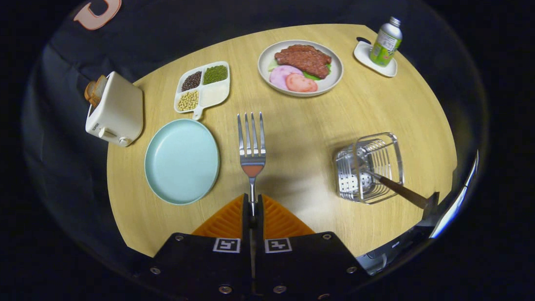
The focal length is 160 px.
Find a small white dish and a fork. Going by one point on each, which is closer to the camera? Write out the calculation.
Small white dish: pixel (360, 48), depth ≈ 34.1 cm
Fork: pixel (252, 159), depth ≈ 14.8 cm
Depths: 14.8 < 34.1
Closer to the camera: fork
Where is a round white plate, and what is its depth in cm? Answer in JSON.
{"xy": [326, 83], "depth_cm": 32.0}
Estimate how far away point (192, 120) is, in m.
0.33
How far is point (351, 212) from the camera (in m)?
0.22
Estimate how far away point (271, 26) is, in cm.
49.3
